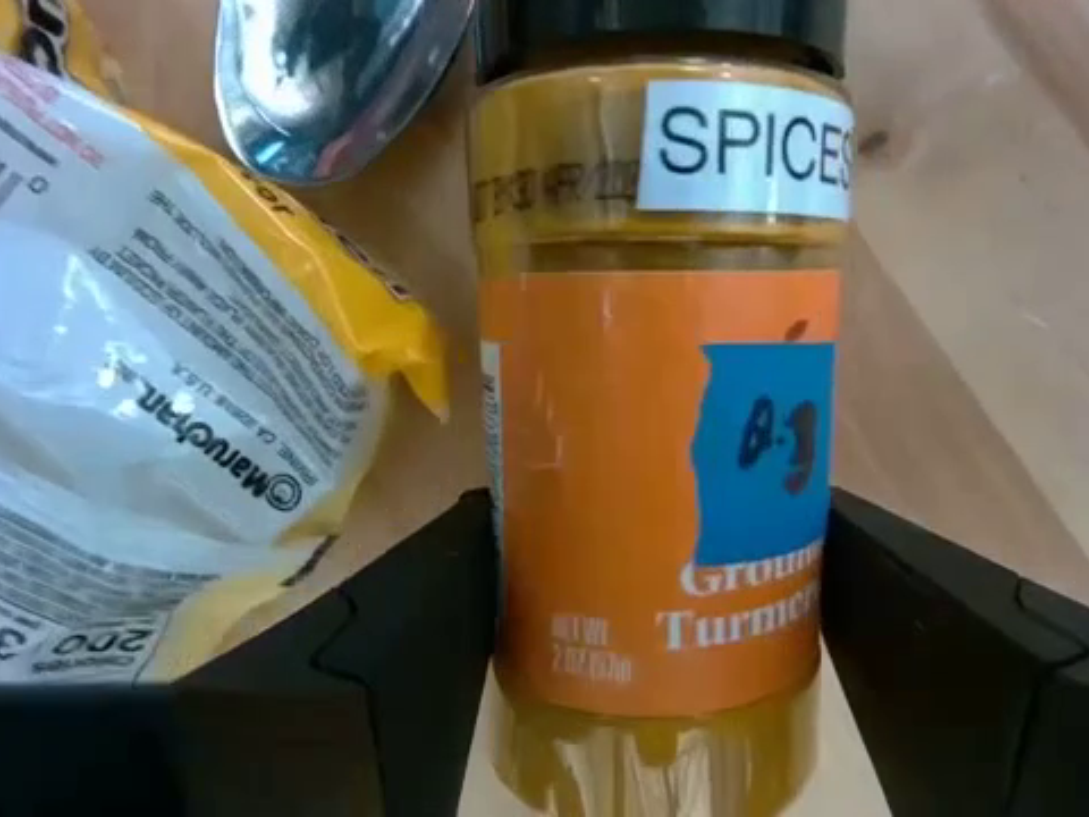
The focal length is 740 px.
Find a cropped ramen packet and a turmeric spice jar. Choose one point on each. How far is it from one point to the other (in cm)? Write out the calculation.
Cropped ramen packet: pixel (94, 409), depth ~ 8.2 cm
Turmeric spice jar: pixel (659, 432), depth ~ 7.0 cm
Offset in the image plane ~ 6.2 cm
Depth offset = 8.2 - 7.0 = 1.2 cm
Distance = sqrt(offset in the image plane**2 + depth offset**2) = sqrt(6.2**2 + 1.2**2) = 6.3 cm
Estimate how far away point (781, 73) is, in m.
0.066
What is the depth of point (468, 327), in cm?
11.0
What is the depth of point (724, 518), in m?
0.073
